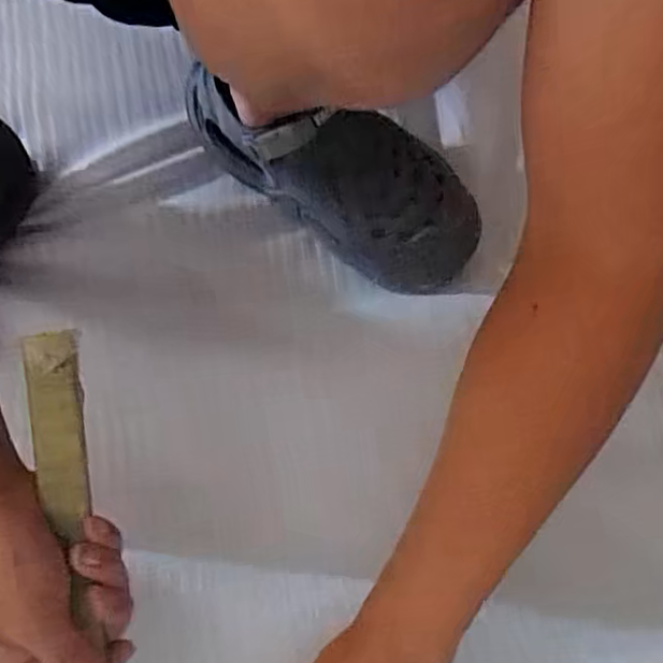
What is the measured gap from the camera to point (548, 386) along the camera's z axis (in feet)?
0.968

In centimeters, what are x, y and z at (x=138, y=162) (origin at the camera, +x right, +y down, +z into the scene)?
(-17.6, -14.5, 65.4)

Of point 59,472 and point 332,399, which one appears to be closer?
point 59,472

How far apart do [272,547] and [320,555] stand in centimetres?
3.7

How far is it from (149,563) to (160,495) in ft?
0.238

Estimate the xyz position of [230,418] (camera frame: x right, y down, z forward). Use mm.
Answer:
(-80, 76, 525)

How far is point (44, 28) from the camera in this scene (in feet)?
2.427

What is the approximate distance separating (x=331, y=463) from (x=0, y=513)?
0.232 metres

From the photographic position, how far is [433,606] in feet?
1.074

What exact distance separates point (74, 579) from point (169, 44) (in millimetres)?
555

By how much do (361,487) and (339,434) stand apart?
0.046 metres

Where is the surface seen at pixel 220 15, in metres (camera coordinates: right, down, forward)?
(-0.036, -0.103, 0.248)

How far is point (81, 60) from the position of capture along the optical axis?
72.7cm

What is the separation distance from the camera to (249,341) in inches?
21.79

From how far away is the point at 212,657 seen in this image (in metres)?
0.413

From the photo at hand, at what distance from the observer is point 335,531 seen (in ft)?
1.563

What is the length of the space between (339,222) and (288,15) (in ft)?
1.123

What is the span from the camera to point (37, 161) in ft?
2.152

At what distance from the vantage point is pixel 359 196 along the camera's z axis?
55.7 cm
